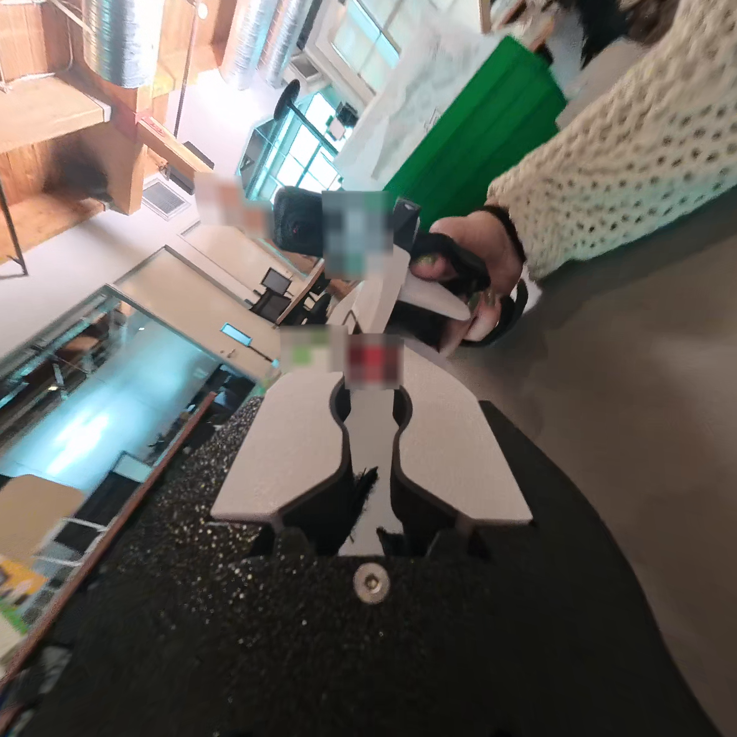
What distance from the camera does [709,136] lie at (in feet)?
0.51

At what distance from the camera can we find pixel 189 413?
3646mm

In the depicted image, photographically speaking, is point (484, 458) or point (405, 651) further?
point (484, 458)

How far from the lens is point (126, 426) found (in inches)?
128.36

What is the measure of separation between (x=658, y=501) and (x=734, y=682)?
0.05m

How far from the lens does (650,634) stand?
0.156ft

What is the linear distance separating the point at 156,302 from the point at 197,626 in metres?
4.75

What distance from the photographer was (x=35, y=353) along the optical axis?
122.13 inches

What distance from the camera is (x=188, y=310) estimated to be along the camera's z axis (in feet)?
13.46

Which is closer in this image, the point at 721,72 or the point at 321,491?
the point at 321,491

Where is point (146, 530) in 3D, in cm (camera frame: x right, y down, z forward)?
(-4.3, 3.2, 6.0)

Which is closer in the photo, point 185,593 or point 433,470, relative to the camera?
point 185,593

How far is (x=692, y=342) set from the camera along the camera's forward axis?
0.461 feet

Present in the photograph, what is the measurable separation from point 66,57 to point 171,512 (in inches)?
184.40

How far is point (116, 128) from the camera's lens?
3.17m

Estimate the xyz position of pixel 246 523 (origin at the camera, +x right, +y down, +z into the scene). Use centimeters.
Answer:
(-2.5, 3.1, 6.2)

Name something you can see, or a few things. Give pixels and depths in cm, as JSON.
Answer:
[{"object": "colourful box", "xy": [16, 598], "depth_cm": 29.8}]

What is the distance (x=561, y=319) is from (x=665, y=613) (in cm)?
16.1
